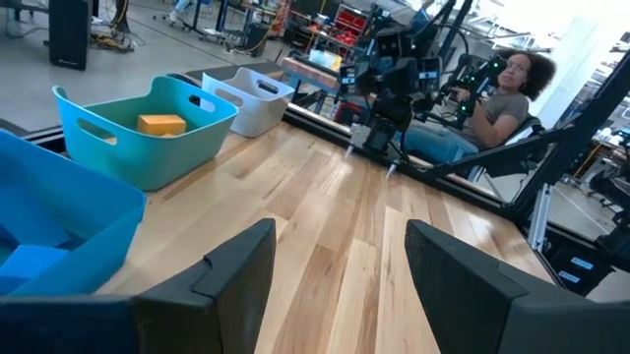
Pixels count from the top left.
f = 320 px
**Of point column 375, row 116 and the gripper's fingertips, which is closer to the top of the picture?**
Point column 375, row 116 is closer to the top edge than the gripper's fingertips.

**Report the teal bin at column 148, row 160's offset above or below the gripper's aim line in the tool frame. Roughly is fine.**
The gripper should go 40 mm down.

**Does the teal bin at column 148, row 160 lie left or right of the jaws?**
Looks like left.

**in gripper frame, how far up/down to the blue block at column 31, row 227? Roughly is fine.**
Move 69 mm down.

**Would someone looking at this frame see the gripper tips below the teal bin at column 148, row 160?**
Yes.

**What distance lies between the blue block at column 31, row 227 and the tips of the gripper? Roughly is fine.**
I estimate 285 mm.

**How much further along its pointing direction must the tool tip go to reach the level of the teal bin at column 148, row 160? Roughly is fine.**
Estimated 225 mm.

